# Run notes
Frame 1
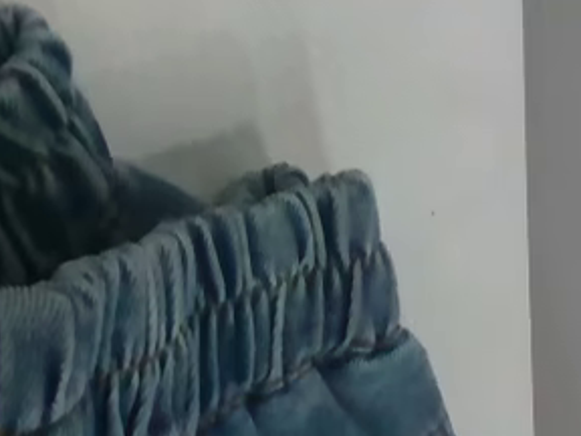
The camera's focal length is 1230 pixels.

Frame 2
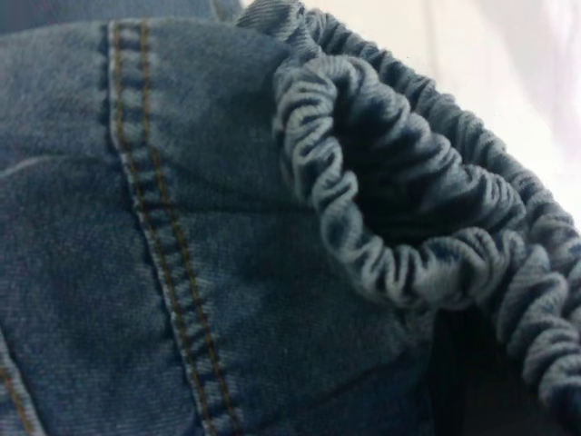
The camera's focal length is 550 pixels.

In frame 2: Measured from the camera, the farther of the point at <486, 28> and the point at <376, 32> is the point at <486, 28>.
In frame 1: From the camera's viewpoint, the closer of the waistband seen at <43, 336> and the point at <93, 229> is the waistband seen at <43, 336>.
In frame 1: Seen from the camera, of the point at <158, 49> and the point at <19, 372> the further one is the point at <158, 49>.
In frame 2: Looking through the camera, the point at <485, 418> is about 3.3 in away.
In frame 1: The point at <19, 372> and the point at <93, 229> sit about 2.1 in from each other.
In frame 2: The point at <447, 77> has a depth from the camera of 14.2 in.
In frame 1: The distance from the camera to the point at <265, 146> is 11.1 in.
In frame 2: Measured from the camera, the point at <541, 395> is 4.2 in away.
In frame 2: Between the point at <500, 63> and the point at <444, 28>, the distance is 2.2 in.
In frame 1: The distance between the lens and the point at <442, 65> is 13.5 in.
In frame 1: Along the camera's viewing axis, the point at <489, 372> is 16.4 in out.
